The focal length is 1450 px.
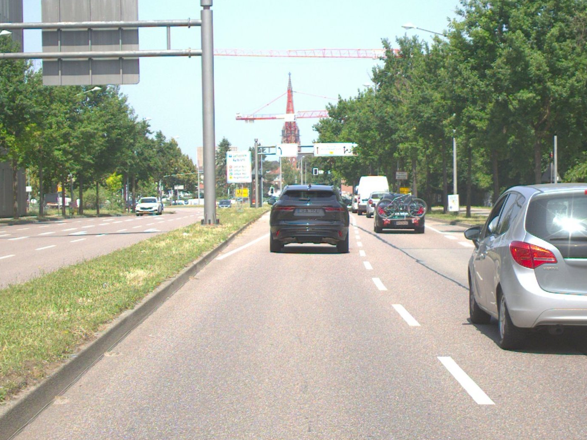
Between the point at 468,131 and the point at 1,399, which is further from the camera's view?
the point at 468,131

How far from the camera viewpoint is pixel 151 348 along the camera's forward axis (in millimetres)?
13707

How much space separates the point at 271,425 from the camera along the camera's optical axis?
9.24m

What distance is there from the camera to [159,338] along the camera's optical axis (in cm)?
1461

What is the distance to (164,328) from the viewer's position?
15579 mm

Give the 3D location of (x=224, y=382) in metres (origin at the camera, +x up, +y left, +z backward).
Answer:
(-1.26, 0.53, -11.33)

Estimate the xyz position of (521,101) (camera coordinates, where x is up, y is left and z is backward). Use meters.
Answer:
(4.32, -8.35, -53.25)

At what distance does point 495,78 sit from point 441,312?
3436 centimetres

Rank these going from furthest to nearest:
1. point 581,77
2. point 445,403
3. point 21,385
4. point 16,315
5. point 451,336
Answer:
1. point 581,77
2. point 451,336
3. point 16,315
4. point 445,403
5. point 21,385

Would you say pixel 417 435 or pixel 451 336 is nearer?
pixel 417 435

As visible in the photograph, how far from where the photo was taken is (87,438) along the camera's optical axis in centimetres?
879

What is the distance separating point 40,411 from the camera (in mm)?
9366

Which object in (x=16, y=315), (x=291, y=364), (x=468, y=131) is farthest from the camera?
(x=468, y=131)

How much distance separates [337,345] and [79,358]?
3.50 meters

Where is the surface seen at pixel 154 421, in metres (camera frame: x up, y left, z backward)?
(-1.31, 0.91, -9.50)

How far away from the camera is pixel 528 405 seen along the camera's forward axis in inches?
402

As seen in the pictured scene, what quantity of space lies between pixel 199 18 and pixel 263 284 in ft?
90.8

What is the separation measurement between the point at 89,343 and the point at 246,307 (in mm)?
6157

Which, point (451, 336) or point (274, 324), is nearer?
point (451, 336)

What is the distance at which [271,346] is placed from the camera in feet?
45.4

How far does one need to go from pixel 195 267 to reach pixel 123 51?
26.1 meters

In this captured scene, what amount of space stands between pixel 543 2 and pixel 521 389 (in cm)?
4156

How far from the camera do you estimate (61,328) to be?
13.0 m
